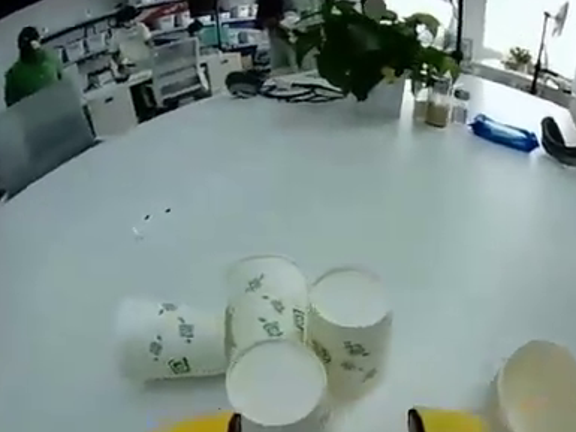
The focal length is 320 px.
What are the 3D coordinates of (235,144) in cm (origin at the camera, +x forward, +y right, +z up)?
(64.6, -11.0, 15.2)

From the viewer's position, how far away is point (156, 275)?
0.34m

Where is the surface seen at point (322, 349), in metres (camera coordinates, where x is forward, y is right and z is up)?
(0.191, 0.021, -0.086)

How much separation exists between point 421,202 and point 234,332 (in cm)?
32.4

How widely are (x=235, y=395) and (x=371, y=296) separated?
102 mm

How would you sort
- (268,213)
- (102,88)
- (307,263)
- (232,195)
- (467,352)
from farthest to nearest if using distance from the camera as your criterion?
1. (102,88)
2. (232,195)
3. (268,213)
4. (307,263)
5. (467,352)

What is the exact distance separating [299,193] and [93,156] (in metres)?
0.66

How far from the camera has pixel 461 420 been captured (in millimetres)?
73

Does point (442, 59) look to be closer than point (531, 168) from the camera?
No

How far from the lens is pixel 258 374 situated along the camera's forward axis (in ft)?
0.50

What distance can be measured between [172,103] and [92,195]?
7.901 ft

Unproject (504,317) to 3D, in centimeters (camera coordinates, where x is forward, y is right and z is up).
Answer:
(24.8, 21.5, -9.5)

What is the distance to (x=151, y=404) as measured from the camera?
215mm

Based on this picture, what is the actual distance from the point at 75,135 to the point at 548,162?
163.6 centimetres

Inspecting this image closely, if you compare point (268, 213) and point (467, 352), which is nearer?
point (467, 352)

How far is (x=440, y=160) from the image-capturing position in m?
0.53

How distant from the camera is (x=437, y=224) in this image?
0.38 meters

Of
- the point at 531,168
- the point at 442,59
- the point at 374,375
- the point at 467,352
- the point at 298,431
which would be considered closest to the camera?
the point at 298,431

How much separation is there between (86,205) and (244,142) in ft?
1.14

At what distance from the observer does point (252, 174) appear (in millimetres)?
521

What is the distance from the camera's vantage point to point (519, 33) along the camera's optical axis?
3447 millimetres

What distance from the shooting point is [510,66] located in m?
2.91

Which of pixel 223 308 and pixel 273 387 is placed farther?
pixel 223 308
